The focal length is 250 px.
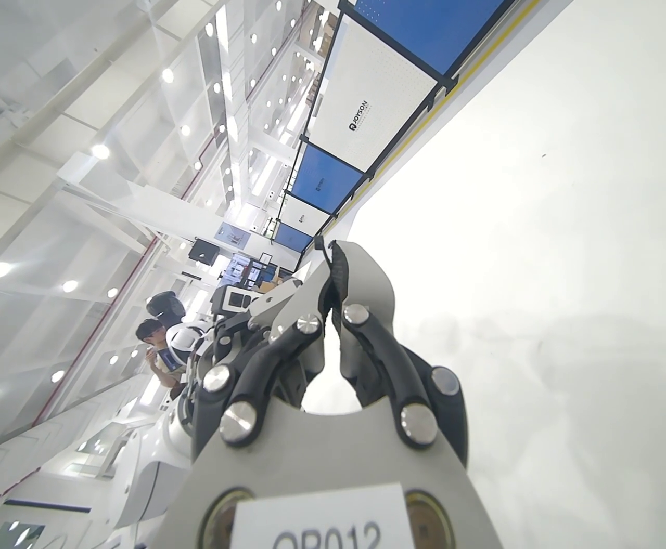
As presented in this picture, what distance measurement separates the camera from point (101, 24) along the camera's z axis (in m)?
3.679

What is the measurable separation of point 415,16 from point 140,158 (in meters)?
5.698

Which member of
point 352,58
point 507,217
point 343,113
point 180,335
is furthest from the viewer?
point 343,113

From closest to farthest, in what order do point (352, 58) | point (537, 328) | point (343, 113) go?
point (537, 328)
point (352, 58)
point (343, 113)

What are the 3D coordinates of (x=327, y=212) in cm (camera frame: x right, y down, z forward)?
(-15.5, -89.1, 414.9)

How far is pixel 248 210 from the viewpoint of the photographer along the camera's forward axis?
667.9 centimetres

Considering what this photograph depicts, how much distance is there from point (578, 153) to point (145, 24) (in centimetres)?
676.3

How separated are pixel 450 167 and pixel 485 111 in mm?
84

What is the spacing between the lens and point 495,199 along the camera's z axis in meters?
0.256

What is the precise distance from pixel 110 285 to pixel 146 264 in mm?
896

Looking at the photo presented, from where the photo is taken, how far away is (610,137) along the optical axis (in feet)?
0.579

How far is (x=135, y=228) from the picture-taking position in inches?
225.04

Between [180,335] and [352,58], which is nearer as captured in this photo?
[180,335]

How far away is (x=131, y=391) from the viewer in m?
6.133

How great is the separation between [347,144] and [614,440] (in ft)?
10.299

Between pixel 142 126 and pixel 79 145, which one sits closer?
pixel 79 145

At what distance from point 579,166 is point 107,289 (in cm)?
806.2

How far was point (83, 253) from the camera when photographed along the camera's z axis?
4815 millimetres

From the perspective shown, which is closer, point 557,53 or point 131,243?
point 557,53

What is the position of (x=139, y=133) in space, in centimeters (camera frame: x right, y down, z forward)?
(-398.9, -262.4, 468.8)

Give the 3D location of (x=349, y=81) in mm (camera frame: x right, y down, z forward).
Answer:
(129, -1750, 2262)

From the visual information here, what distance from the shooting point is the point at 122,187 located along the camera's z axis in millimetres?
4319

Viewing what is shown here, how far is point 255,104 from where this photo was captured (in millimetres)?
6448
